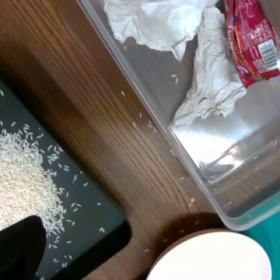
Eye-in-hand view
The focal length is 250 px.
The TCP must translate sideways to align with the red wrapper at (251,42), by 9.5 cm right.
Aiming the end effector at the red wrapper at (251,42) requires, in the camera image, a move up.
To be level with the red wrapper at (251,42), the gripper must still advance 22.9 cm.
